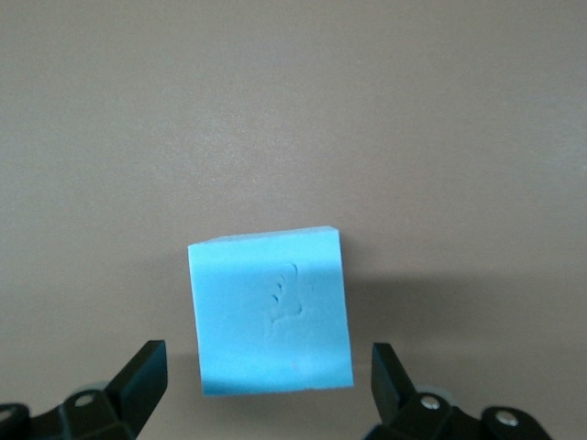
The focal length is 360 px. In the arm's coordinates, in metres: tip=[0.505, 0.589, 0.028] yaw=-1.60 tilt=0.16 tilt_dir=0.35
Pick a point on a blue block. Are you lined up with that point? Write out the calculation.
Blue block: pixel (271, 327)
Spot straight below the gripper: (272, 350)
Gap right in the picture ≈ 0.003 m
Gap up in the picture ≈ 0.018 m
Picture right, in the arm's axes = (cos(yaw), sin(yaw)) = (cos(-1.60), sin(-1.60)) = (-0.029, -1.000)
Picture up, in the arm's axes = (-sin(yaw), cos(yaw)) = (1.000, -0.029)
Move = gap right × picture right + gap up × picture up = 0.003 × (-0.029, -1.000) + 0.018 × (1.000, -0.029) = (0.018, -0.004) m
Target = tip + move = (0.505, 0.589) + (0.018, -0.004) = (0.523, 0.585) m
Distance to move = √(0.018² + (-0.004)²) = 0.018 m
Lined up (within 0.02 m)? 0.018 < 0.02, so yes
